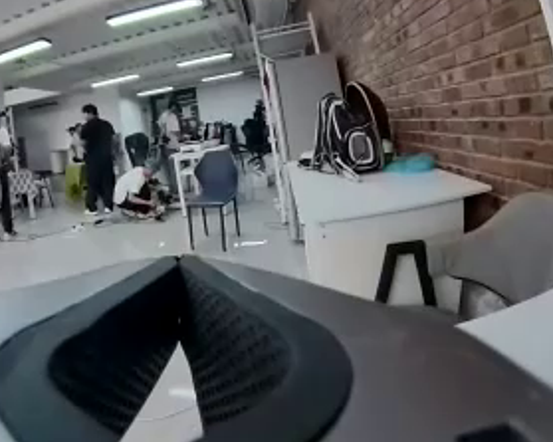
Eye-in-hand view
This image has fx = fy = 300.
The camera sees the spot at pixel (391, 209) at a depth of 3.1 feet.
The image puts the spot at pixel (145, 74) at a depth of 11.9 feet.
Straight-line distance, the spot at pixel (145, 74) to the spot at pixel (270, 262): 10.6 feet.
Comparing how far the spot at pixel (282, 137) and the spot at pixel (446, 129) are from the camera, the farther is the spot at pixel (282, 137).
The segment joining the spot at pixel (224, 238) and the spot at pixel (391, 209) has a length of 6.1 feet.
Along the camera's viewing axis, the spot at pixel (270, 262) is 7.7 feet out.
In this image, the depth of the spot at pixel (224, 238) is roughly 8.6 feet.
